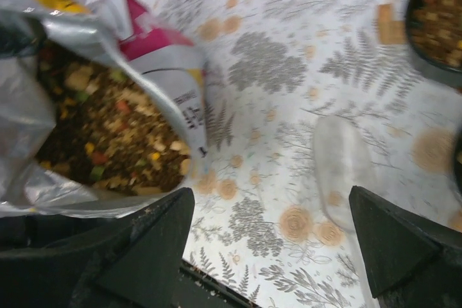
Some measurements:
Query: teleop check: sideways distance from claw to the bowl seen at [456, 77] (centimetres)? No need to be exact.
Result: right 17 cm
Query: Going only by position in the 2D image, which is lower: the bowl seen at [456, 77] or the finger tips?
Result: the finger tips
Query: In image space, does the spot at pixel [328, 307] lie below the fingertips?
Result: yes
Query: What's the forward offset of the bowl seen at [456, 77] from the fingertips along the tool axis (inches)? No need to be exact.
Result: 5 in
